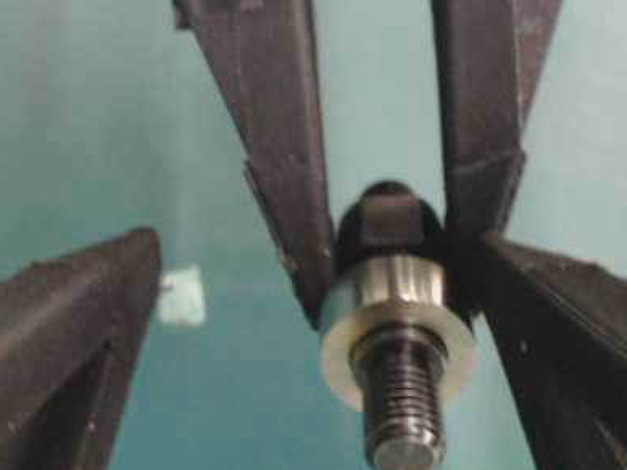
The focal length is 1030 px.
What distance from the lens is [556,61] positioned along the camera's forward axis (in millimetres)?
299

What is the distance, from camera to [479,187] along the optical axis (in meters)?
0.132

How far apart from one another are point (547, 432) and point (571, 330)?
0.106 feet

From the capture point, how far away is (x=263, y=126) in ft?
0.428

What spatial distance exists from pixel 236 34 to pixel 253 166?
0.017 m

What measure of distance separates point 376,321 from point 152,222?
121 millimetres

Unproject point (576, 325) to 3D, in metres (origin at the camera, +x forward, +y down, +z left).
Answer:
(0.107, 0.010, -0.028)

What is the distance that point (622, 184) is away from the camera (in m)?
0.277

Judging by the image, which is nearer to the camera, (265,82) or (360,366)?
(265,82)

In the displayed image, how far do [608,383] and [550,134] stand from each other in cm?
19.6

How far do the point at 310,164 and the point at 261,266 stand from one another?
13.0cm

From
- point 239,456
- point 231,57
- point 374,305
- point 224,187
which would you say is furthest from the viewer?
point 224,187

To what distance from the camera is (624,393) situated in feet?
0.307

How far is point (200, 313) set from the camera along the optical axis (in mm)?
252

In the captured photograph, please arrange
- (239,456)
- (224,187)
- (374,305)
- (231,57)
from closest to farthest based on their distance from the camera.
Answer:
1. (231,57)
2. (374,305)
3. (239,456)
4. (224,187)

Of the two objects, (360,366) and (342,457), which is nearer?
(360,366)

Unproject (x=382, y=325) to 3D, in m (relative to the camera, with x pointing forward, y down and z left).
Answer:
(0.156, 0.014, -0.011)

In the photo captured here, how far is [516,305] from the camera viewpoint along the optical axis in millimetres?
134

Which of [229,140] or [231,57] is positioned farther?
[229,140]

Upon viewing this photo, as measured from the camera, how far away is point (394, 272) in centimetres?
15.3

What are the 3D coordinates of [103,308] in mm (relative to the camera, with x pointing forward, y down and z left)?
(129, 9, 26)

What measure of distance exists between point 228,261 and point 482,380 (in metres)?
0.070

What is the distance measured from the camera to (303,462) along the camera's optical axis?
23.4 centimetres
